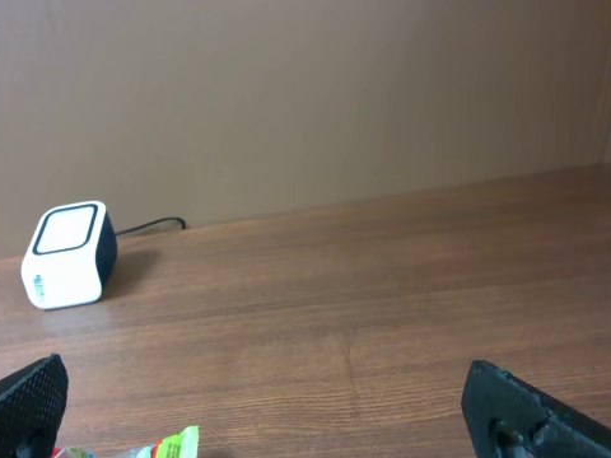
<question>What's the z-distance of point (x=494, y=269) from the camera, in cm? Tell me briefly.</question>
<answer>Maybe 43.6cm.</answer>
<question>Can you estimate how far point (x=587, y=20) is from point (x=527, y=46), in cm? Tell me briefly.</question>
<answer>Just about 7.3cm.</answer>
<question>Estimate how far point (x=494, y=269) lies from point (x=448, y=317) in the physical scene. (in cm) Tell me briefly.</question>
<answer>I get 9.4cm.</answer>
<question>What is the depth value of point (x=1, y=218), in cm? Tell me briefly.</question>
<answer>57.9cm, roughly.</answer>
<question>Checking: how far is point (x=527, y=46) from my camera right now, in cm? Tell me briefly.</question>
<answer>It's roughly 55.4cm from the lens.</answer>
